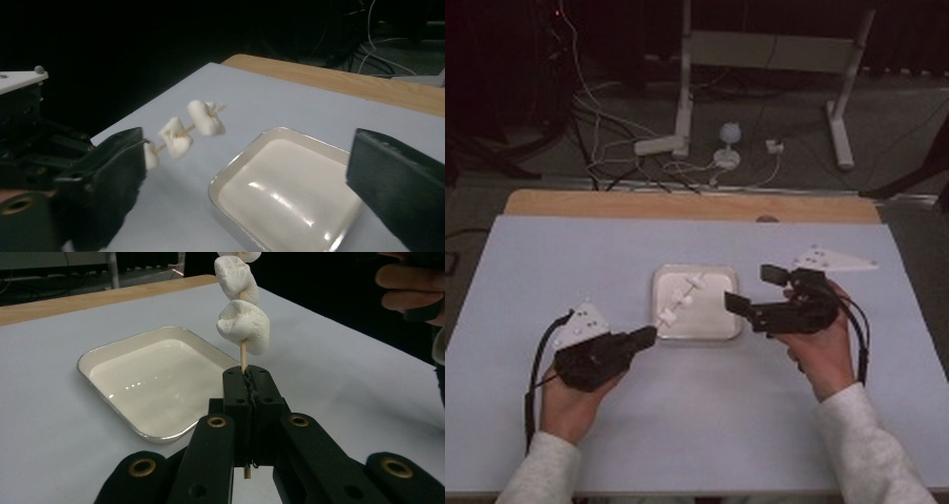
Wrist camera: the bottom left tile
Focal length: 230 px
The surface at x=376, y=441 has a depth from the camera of 256 millimeters.
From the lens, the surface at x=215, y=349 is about 297 millimeters away.
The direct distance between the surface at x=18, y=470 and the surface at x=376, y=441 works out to 337 millimeters.
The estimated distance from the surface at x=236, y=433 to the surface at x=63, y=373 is 243 millimeters.
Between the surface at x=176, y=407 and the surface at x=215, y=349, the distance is 99 millimeters.
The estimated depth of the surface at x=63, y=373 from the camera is 245 millimeters.
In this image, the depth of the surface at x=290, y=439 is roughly 66 millimeters.
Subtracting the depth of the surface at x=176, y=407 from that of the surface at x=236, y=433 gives -157 millimeters.
